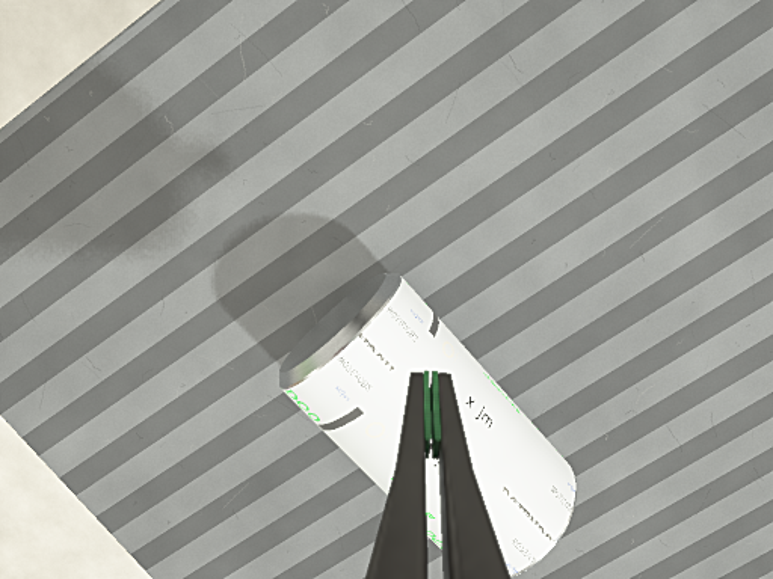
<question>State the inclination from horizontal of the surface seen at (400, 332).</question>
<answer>Roughly 43°.</answer>
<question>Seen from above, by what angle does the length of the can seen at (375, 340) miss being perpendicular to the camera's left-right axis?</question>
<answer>Roughly 39°.</answer>
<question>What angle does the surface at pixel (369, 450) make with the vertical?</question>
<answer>Roughly 60°.</answer>
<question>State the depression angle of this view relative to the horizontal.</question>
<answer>Roughly 77°.</answer>
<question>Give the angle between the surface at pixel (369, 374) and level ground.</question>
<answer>Roughly 9°.</answer>
